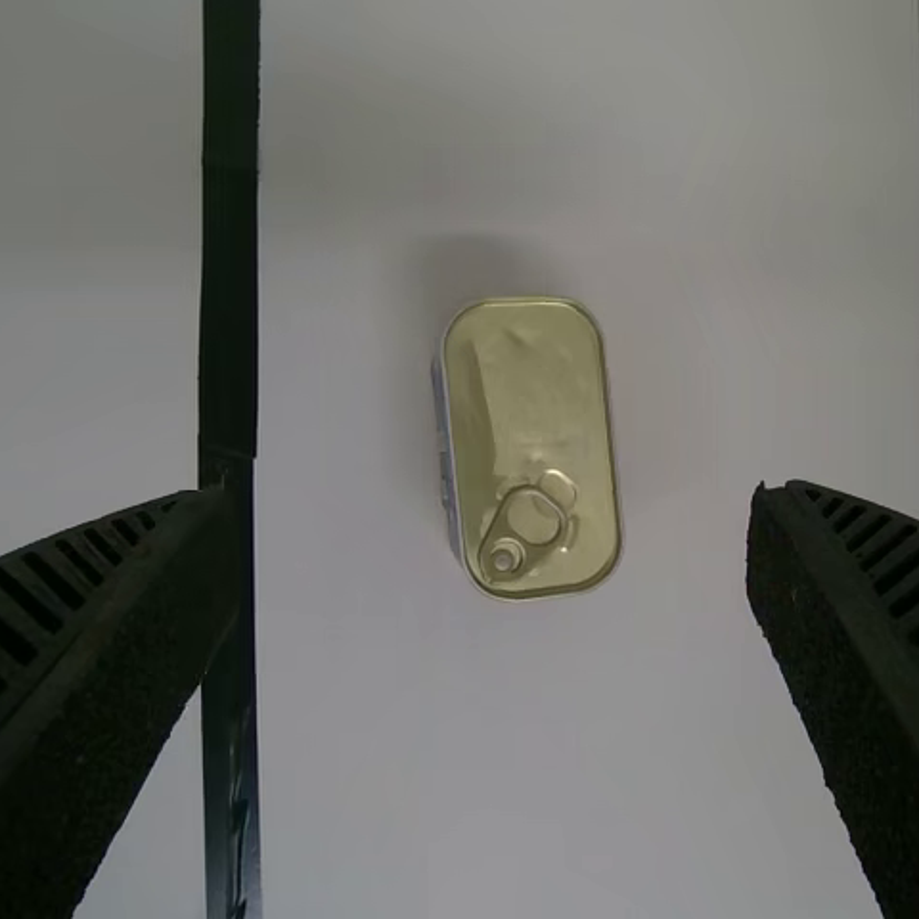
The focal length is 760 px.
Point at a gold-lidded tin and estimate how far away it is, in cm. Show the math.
Position in the image: (521, 391)
Edges: (511, 299), (540, 596)
Span in pixels = sqrt((540 - 511)^2 + (596 - 299)^2) = 298 px
Actual span ≈ 9.8 cm
Distance = focal length * actual span / span in pixels = 760 * 9.8 / 298 = 25.0 cm
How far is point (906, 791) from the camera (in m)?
0.07
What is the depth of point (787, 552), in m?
0.10
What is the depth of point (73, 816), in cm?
7.2
